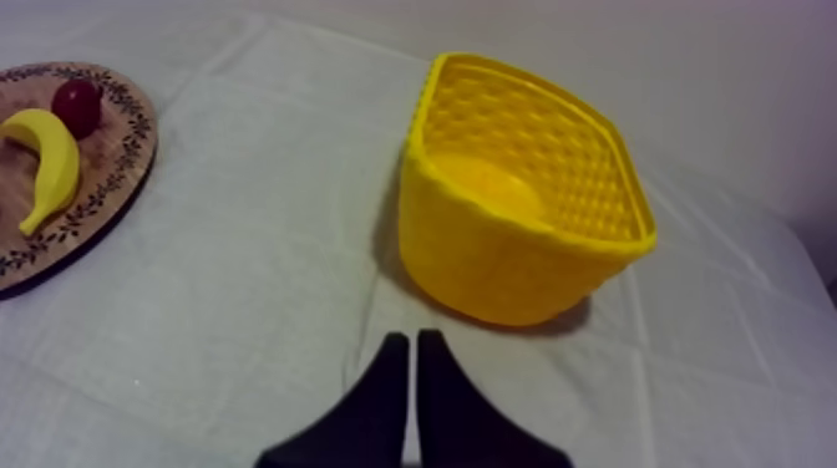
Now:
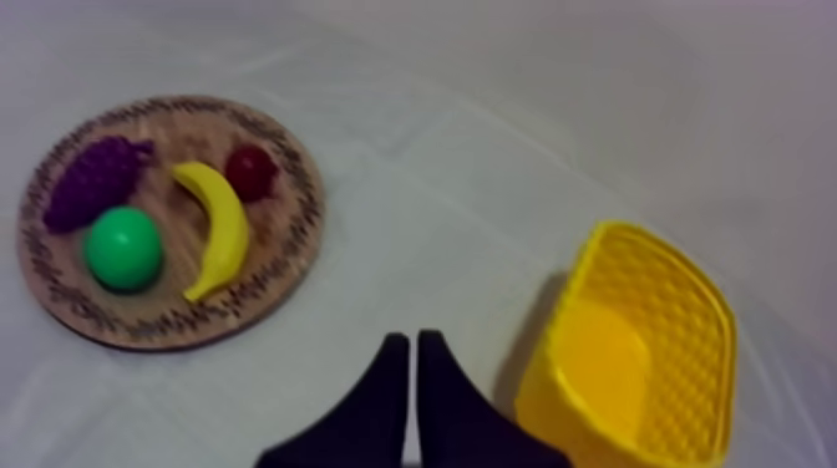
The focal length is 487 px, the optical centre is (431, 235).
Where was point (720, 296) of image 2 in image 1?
[591, 109]
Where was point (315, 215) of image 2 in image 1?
[147, 130]
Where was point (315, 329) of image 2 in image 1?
[162, 233]
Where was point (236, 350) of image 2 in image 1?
[81, 274]
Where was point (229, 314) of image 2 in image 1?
[67, 236]
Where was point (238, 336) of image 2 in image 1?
[81, 259]
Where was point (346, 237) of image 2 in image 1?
[183, 145]
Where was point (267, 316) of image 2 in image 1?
[109, 233]
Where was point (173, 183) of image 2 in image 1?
[5, 141]
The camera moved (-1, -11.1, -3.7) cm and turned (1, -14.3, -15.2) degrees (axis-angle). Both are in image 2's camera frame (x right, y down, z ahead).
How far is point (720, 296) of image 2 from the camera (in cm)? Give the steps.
Same point in image 1: (591, 109)
Lens distortion: too large to triangulate
Depth ≈ 40.0 cm
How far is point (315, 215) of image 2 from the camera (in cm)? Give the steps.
Same point in image 1: (147, 130)
Lens distortion: too large to triangulate
Depth ≈ 43.0 cm
